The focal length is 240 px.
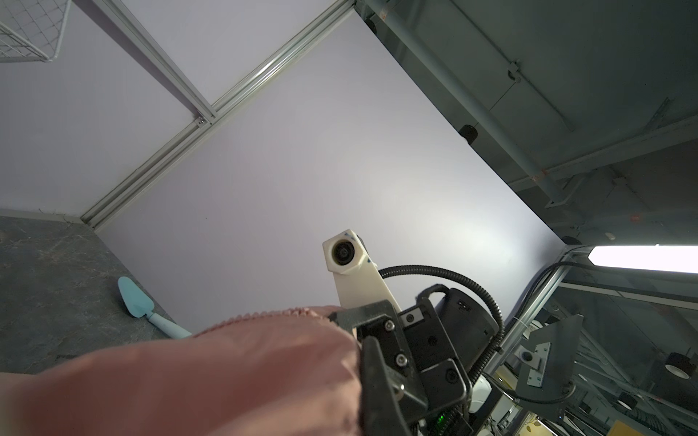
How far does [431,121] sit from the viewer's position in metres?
0.796

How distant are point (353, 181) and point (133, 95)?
0.533 m

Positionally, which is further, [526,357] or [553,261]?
[553,261]

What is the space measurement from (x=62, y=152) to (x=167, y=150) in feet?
0.651

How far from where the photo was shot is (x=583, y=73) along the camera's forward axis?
6.685ft

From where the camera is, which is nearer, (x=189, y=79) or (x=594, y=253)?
(x=189, y=79)

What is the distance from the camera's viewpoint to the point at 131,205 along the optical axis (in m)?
0.652

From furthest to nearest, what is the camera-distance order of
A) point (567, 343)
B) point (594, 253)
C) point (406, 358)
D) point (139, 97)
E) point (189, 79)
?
point (594, 253)
point (567, 343)
point (189, 79)
point (139, 97)
point (406, 358)

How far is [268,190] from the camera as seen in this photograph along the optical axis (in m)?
0.707

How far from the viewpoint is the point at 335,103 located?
0.759 meters

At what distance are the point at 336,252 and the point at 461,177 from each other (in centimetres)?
72.2

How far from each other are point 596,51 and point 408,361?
2870 mm

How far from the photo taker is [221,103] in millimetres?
687

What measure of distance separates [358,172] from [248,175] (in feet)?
1.047

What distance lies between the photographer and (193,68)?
0.560 metres

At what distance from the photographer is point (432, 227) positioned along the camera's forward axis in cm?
76.1

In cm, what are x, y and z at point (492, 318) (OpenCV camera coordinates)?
(11.3, 7.9, 19.8)

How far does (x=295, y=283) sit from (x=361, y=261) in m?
0.562

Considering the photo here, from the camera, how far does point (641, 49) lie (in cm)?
170.4

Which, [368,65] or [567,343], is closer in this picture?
[567,343]

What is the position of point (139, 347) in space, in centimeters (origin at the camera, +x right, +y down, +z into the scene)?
(-6.2, 3.6, 7.1)

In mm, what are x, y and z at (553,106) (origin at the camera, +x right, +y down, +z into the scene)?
(1919, -975, 2347)

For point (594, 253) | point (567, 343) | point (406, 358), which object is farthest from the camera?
point (594, 253)
